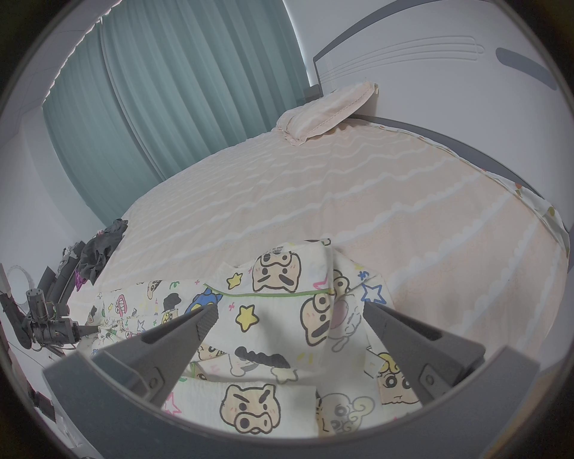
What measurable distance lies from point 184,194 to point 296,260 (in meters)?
0.627

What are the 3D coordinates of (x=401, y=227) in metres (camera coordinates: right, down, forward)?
(0.141, -0.003, 0.163)

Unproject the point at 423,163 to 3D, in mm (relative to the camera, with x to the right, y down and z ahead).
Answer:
(283, -137, 238)

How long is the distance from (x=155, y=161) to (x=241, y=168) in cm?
151.0

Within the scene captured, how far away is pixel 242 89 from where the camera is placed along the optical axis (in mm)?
1030

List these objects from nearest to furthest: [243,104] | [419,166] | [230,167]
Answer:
[419,166], [230,167], [243,104]

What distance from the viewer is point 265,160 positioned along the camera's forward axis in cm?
48.7

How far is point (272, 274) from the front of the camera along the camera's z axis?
0.129 m

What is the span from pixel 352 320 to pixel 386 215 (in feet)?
0.459

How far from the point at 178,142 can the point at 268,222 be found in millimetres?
1633

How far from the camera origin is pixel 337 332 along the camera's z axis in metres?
0.113

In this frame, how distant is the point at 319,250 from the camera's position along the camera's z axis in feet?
0.405

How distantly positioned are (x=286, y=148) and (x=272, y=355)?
1.902 ft

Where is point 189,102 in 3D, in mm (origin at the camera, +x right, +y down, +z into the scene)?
(-862, -1135, 991)

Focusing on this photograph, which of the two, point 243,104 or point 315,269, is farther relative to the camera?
point 243,104

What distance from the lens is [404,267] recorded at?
0.431 feet

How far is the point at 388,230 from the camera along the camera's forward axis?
166 millimetres

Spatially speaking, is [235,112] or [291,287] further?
[235,112]

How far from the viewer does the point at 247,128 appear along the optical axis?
50.06 inches

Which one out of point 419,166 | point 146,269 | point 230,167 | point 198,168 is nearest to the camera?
point 419,166

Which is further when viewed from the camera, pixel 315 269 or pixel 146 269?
pixel 146 269

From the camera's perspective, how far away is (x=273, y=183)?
342 millimetres

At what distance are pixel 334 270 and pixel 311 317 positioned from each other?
0.052 meters
